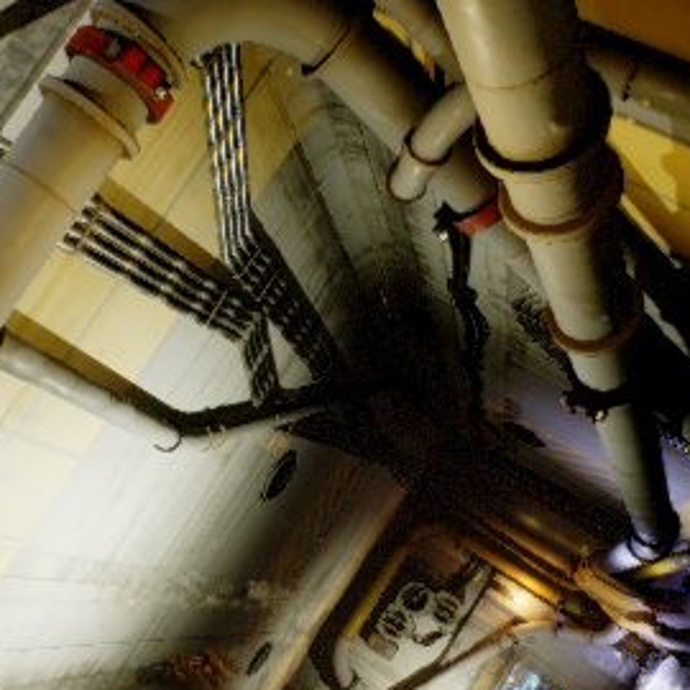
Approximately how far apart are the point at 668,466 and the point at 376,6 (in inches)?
323

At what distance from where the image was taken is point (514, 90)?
11.6 ft

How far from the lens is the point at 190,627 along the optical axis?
39.5 feet

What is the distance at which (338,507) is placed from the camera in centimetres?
1616

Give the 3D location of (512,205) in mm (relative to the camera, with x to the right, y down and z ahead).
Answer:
(899, -722, 4533)

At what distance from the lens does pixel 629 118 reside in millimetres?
5365

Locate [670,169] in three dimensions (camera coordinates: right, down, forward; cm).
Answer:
(214, -111, 557)

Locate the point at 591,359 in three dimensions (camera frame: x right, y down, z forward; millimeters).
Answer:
(1720, 130, 5769)

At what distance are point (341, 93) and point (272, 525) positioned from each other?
8.75 meters

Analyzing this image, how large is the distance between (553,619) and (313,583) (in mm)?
6637

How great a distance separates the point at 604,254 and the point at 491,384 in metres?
8.84

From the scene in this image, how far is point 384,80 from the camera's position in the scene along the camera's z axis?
5516 mm

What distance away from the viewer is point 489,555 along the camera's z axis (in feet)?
67.9

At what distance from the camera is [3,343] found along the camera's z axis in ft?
17.1

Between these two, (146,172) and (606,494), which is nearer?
(146,172)

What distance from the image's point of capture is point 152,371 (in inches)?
296

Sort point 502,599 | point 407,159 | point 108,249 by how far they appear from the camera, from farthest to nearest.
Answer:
point 502,599 → point 108,249 → point 407,159

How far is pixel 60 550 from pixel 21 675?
1.71 metres

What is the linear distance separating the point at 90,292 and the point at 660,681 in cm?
1531

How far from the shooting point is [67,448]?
22.8 feet

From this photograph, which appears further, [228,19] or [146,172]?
[146,172]

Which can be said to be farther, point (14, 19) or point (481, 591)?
point (481, 591)

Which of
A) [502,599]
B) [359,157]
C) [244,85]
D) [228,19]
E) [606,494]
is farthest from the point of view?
[502,599]
